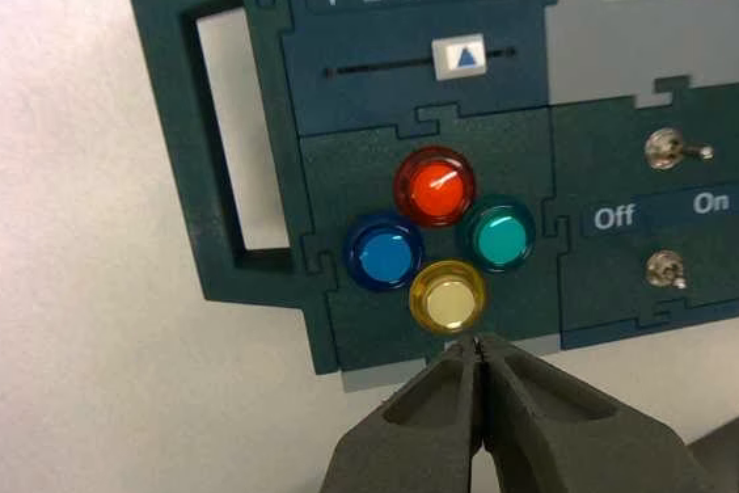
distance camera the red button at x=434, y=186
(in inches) 8.5 in
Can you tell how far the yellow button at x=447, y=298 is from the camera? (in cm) 23.1 cm
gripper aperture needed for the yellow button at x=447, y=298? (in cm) 3.2 cm
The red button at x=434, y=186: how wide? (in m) 0.032 m
